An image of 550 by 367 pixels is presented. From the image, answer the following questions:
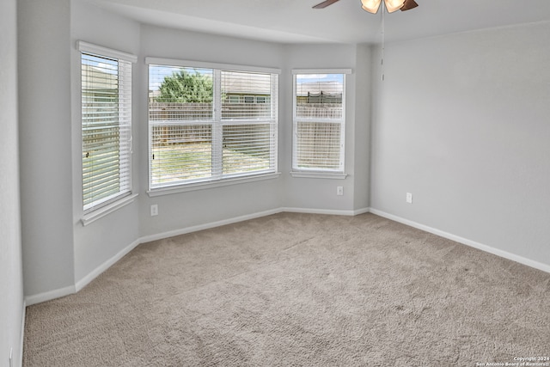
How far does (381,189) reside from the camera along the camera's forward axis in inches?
215

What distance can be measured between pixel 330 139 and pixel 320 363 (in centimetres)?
356

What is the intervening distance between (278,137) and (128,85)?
6.99 feet

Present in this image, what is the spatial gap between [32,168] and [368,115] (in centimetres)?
399

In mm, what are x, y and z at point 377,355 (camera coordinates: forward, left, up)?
(2408, -607, -1015)

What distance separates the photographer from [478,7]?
3279 millimetres

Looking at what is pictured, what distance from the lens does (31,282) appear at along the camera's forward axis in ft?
9.75

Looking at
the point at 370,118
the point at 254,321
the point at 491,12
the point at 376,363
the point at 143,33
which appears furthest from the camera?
the point at 370,118

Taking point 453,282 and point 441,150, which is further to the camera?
point 441,150

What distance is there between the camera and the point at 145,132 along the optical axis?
428 cm

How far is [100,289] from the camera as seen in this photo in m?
3.27

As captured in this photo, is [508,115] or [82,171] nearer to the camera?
[82,171]

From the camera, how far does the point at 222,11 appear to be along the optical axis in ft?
11.6

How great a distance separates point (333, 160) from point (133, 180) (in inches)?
103

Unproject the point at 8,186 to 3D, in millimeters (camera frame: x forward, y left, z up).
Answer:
(2096, 1372, -18)

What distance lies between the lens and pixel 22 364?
2312 millimetres

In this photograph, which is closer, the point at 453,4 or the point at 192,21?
the point at 453,4

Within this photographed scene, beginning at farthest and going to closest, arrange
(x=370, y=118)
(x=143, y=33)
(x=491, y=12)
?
(x=370, y=118)
(x=143, y=33)
(x=491, y=12)

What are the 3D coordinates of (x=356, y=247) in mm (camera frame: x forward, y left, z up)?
(4312, -859, -673)

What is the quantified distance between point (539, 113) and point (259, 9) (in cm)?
266

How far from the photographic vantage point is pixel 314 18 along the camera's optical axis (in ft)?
12.7

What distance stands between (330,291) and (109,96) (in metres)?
2.59

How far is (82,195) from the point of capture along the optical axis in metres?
3.31
